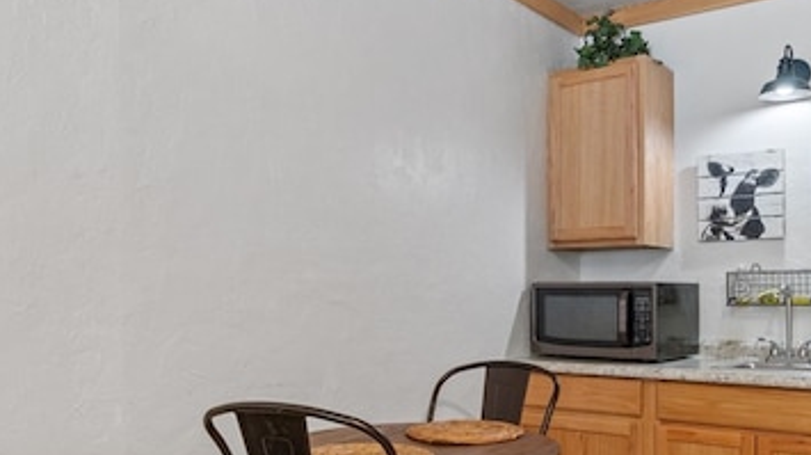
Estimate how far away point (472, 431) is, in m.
2.111
